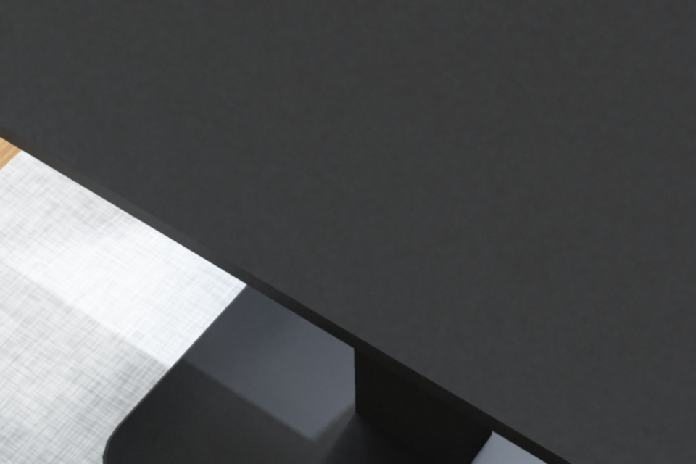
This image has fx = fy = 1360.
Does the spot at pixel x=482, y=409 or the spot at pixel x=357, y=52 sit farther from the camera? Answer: The spot at pixel x=482, y=409.
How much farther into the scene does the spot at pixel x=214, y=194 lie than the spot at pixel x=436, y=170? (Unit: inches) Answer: About 3.9 in.
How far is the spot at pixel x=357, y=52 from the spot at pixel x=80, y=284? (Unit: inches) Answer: About 11.7 in.
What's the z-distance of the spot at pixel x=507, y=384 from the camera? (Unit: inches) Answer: About 18.9 in.
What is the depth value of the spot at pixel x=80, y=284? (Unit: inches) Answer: About 25.8 in.
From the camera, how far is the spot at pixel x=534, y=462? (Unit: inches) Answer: About 23.0 in.
